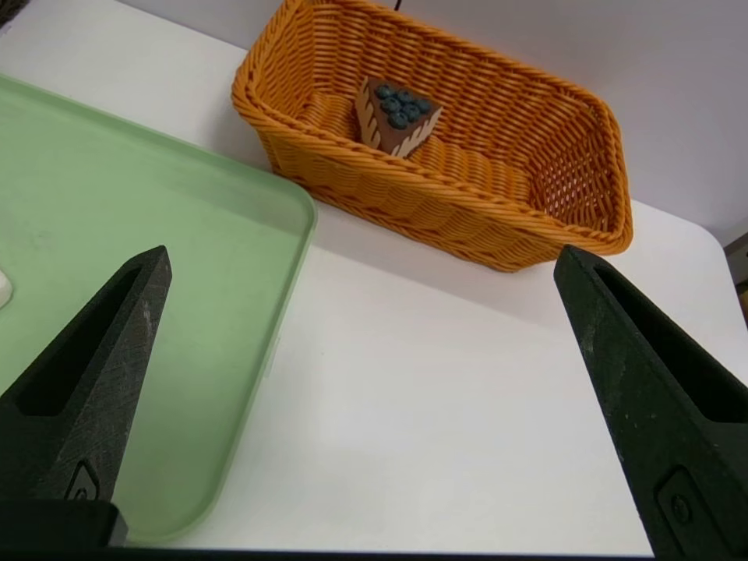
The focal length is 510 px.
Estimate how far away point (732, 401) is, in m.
0.078
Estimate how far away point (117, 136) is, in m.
0.395
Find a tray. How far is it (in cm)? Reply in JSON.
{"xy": [68, 188], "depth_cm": 35.8}
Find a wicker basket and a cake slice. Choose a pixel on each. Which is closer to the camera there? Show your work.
Wicker basket: pixel (547, 178), depth: about 45.3 cm
Cake slice: pixel (397, 114), depth: about 39.3 cm
Compare the depths: 39.3 < 45.3
Closer to the camera: cake slice
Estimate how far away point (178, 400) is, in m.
0.296
